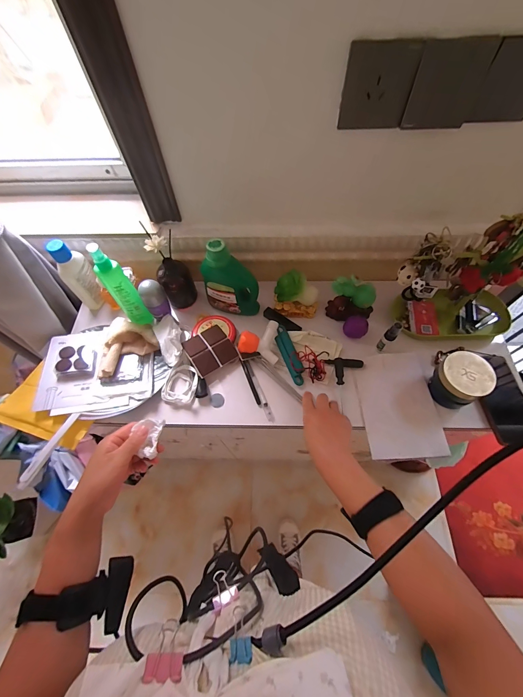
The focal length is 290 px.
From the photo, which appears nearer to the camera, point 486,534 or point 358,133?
point 358,133

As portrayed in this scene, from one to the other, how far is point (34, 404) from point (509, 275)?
813 mm

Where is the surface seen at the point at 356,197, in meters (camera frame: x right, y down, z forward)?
(0.177, -0.282, 0.541)

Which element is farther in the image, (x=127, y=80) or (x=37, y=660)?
(x=127, y=80)

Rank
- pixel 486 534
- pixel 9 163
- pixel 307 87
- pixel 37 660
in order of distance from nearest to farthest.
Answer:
pixel 37 660 < pixel 307 87 < pixel 9 163 < pixel 486 534

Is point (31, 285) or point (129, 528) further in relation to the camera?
point (129, 528)

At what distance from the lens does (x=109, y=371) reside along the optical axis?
53.3 centimetres

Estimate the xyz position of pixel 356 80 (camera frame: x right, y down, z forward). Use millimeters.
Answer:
(119, -338, 366)

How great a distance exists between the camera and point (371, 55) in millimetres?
346

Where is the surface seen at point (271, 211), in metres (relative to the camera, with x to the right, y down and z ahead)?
(0.020, -0.275, 0.584)

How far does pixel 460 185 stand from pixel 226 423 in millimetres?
587

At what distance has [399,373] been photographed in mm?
554

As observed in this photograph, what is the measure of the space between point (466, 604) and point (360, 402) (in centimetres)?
29.8

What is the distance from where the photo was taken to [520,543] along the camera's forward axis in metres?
1.219

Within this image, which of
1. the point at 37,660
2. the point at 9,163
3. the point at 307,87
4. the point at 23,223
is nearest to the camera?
the point at 37,660

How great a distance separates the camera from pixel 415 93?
37.4 cm

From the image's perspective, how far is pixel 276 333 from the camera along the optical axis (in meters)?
0.581

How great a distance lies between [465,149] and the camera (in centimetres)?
46.4

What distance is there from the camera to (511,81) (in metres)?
0.366

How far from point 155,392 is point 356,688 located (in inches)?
18.09

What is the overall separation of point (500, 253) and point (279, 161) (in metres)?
0.407

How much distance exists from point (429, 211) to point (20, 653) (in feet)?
2.667

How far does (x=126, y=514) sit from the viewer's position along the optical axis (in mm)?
1252
